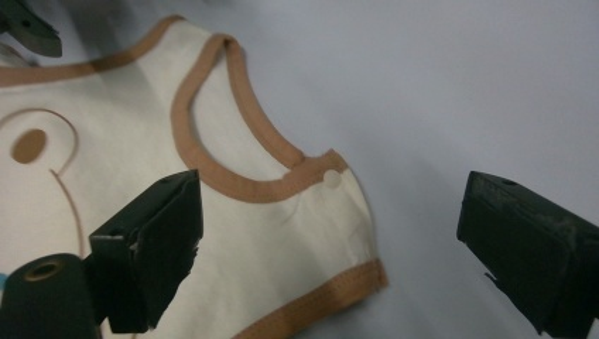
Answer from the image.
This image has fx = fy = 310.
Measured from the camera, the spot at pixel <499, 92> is 17.4 cm away.
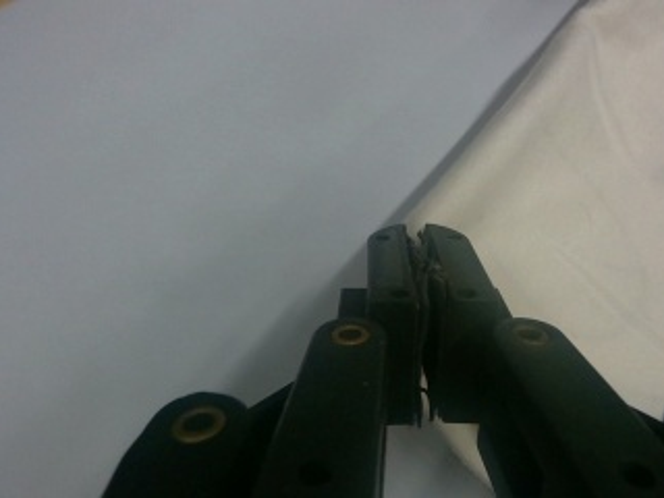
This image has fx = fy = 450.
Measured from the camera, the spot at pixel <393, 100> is 18.0 cm away.
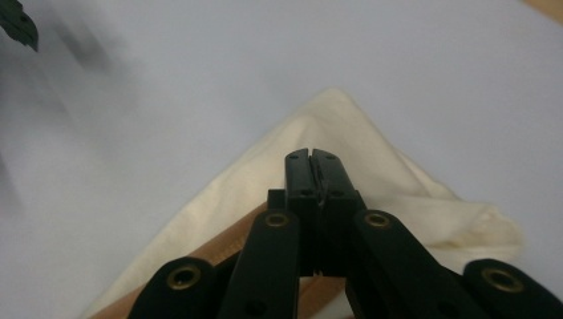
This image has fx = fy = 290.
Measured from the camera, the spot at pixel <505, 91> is 20.1 cm away.
